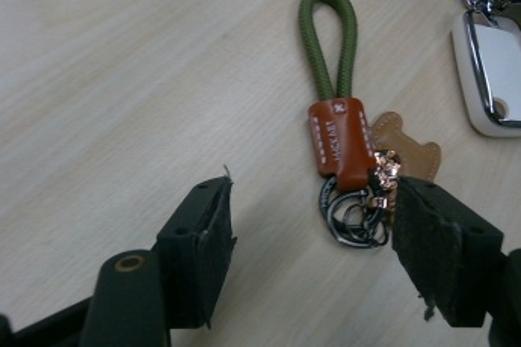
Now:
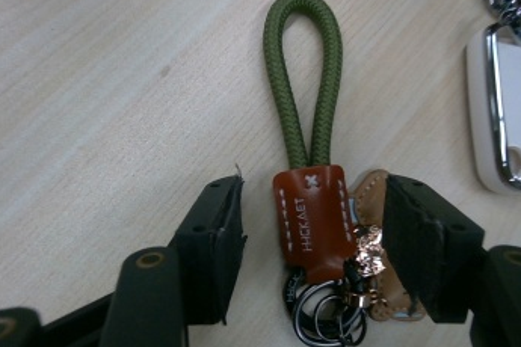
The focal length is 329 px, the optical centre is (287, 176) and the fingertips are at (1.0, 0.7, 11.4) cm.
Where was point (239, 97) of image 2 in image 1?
[280, 56]
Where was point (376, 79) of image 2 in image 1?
[384, 49]
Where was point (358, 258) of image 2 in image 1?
[377, 173]
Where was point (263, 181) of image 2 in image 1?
[299, 116]
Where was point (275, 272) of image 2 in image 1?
[310, 186]
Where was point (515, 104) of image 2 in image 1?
[494, 69]
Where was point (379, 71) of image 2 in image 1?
[386, 44]
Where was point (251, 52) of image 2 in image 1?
[289, 26]
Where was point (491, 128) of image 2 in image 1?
[479, 89]
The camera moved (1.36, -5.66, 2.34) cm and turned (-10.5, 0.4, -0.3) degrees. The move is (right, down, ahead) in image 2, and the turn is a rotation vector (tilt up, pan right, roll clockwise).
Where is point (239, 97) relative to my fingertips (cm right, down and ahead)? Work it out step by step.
Match in image 1: (280, 56)
Lens distortion: small
With the camera's turn undone = (280, 56) rotated by (10.5, -0.4, 0.3) degrees = (278, -18)
Shift in y = -18 - 97 = -115 px
Pixels from centre = -18 - 176 = -194 px
Depth = (focal length × move down - pixels from centre × move ahead) / shift = (329 × (-5.66) - (-194) × 2.34) / (-115) = (-1862.14 - (-453.96)) / (-115) = -1408.18 / (-115) = 12.2 cm
Right of the camera = (x - centre x) × depth / focal length = (239 - 287) × 12.2 / 329 = -1.8 cm
Down from the camera = (y - centre y) × depth / focal length = (97 - 176) × 12.2 / 329 = -2.9 cm
Offset = (right, down, depth) - fingertips = (-1.8, -2.9, 12.2) - (1.0, 0.7, 11.4) = (-2.8, -3.6, 0.8) cm
Between the fingers? no
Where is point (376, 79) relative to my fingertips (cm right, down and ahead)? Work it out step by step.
Match in image 1: (384, 49)
Lens distortion: small
With the camera's turn undone = (384, 49) rotated by (10.5, -0.4, 0.3) degrees = (391, -26)
Shift in y = -26 - 79 = -105 px
Pixels from centre = -26 - 176 = -202 px
Depth = (focal length × move down - pixels from centre × move ahead) / shift = (329 × (-5.66) - (-202) × 2.34) / (-105) = (-1862.14 - (-472.68)) / (-105) = -1389.46 / (-105) = 13.2 cm
Right of the camera = (x - centre x) × depth / focal length = (376 - 287) × 13.2 / 329 = 3.6 cm
Down from the camera = (y - centre y) × depth / focal length = (79 - 176) × 13.2 / 329 = -3.9 cm
Offset = (right, down, depth) - fingertips = (3.6, -3.9, 13.2) - (1.0, 0.7, 11.4) = (2.6, -4.6, 1.8) cm
Between the fingers? no
